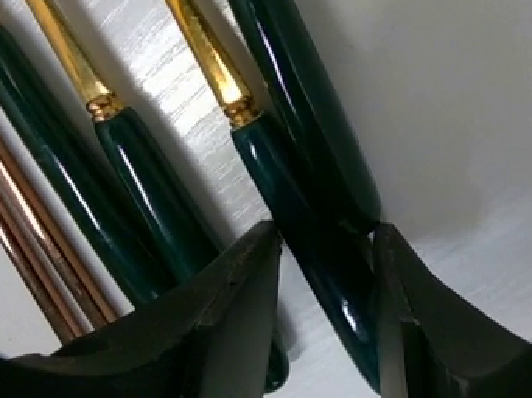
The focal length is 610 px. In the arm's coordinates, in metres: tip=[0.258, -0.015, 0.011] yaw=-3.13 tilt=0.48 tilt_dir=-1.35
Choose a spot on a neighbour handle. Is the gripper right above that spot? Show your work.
Neighbour handle: at (274, 24)
Spot straight below the gripper: (324, 237)
Offset right in the picture ≈ -0.007 m
Offset up in the picture ≈ 0.053 m
Picture right, in the arm's axes = (cos(yaw), sin(yaw)) = (cos(-3.13), sin(-3.13)) = (-1.000, -0.012)
Picture up, in the arm's axes = (-sin(yaw), cos(yaw)) = (0.012, -1.000)
Move = offset right * picture right + offset up * picture up = -0.007 * (-1.000, -0.012) + 0.053 * (0.012, -1.000) = (0.008, -0.053) m
Goal = tip + move = (0.258, -0.015) + (0.008, -0.053) = (0.266, -0.068) m
Distance to move = sqrt(0.008^2 + (-0.053)^2) = 0.054 m
Lined up (within 0.02 m)? 0.054 >= 0.02, so no
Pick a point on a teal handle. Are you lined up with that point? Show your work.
Teal handle: at (276, 181)
Spot straight below the gripper: (324, 237)
Offset right in the picture ≈ -0.009 m
Offset up in the picture ≈ 0.018 m
Picture right, in the arm's axes = (cos(yaw), sin(yaw)) = (cos(-3.13), sin(-3.13)) = (-1.000, -0.012)
Picture up, in the arm's axes = (-sin(yaw), cos(yaw)) = (0.012, -1.000)
Move = offset right * picture right + offset up * picture up = -0.009 * (-1.000, -0.012) + 0.018 * (0.012, -1.000) = (0.009, -0.018) m
Goal = tip + move = (0.258, -0.015) + (0.009, -0.018) = (0.267, -0.033) m
Distance to move = sqrt(0.009^2 + (-0.018)^2) = 0.02012 m
Lined up (within 0.02 m)? 0.02012 >= 0.02, so no
